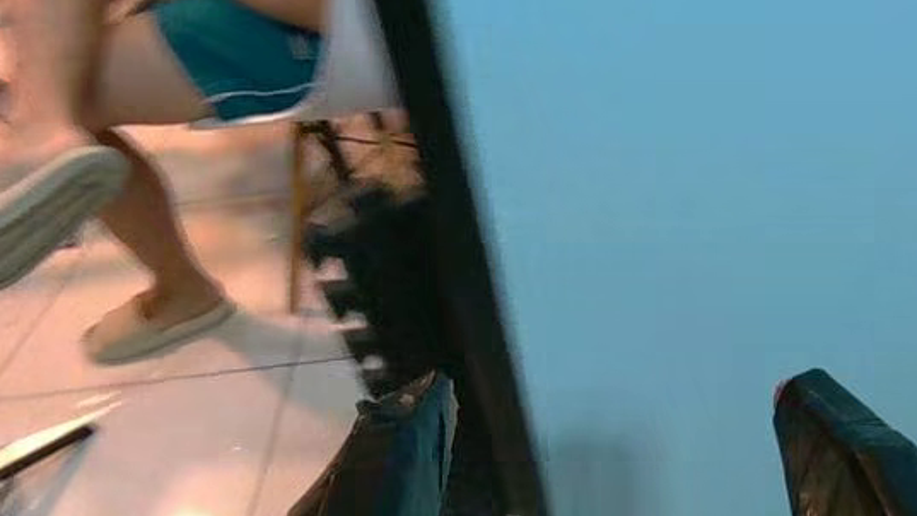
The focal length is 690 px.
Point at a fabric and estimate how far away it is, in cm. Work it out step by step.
Pixel: (251, 64)
Edge pixels: (159, 30), (308, 93)
Apparent span = √((308 - 159)² + (93 - 30)²) = 162 px
Real span ≈ 20.7 cm
Depth = focal length × real span / apparent span = 690 × 20.7 / 162 = 88.2 cm
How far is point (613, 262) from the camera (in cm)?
33.4
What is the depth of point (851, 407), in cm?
9.0
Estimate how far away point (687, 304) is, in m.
0.357
